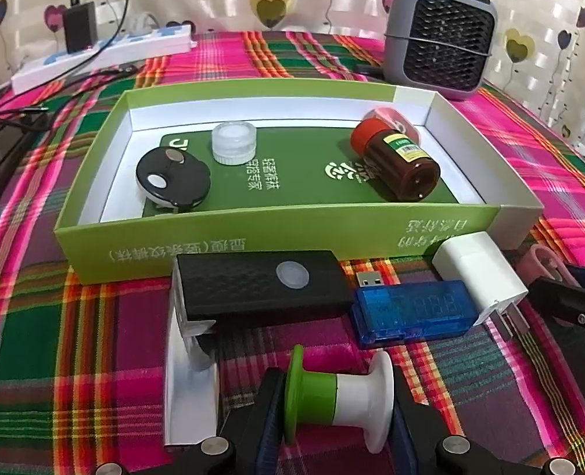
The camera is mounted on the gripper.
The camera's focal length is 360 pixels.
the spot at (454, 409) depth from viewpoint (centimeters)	11.8
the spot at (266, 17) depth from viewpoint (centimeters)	48.4
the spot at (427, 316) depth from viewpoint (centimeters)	13.3
